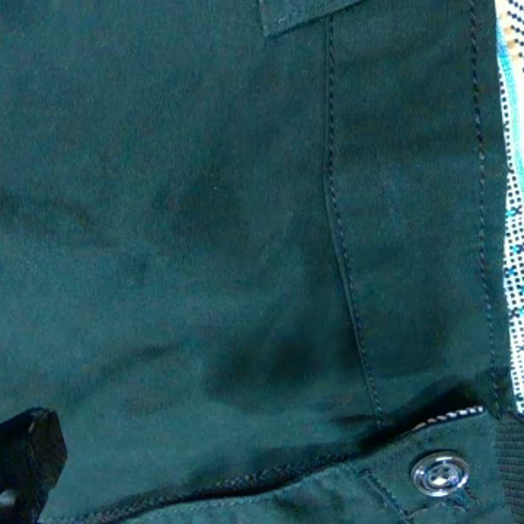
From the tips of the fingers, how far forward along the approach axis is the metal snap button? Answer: approximately 2.4 cm
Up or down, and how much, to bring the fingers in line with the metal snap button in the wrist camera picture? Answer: down by 3.7 cm
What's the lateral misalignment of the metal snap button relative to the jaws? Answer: right by 4.6 cm
